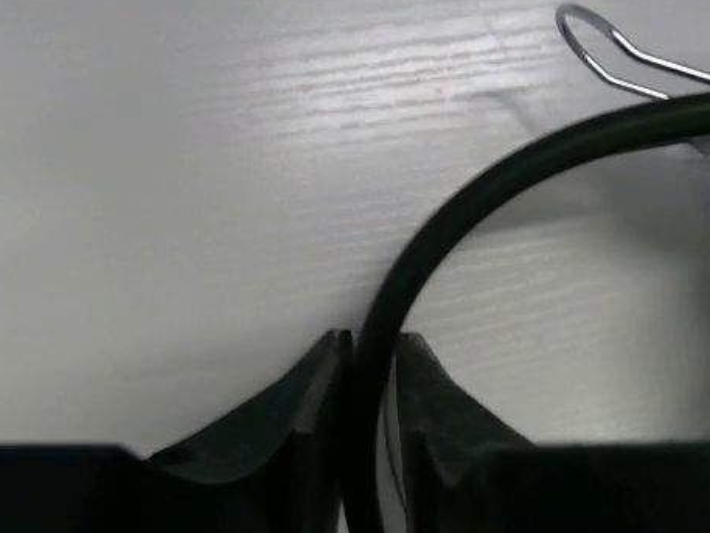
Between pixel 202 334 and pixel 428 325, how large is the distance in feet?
0.18

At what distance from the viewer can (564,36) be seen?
0.15m

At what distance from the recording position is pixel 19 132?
14.3cm

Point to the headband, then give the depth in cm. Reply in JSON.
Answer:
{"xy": [502, 181], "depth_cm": 11.4}

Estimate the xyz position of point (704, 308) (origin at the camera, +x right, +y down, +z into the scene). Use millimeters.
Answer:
(91, 11, 152)

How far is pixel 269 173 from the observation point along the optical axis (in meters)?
0.15

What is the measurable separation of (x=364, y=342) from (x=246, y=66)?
71 millimetres

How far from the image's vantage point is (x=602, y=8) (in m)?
0.15

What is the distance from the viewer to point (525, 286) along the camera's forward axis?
0.15 metres

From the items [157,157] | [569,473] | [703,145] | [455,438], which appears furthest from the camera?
[157,157]

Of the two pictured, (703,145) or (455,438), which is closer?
(455,438)

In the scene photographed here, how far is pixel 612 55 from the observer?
0.15 m

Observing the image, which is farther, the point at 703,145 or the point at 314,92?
the point at 314,92

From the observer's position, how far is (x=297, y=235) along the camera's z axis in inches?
5.78

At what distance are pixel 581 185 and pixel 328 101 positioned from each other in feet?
0.22

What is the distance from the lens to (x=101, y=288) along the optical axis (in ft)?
0.48

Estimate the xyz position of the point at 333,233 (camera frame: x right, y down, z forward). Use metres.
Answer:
(-0.005, -0.008, 0.147)

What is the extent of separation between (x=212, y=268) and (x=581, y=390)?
9.7cm
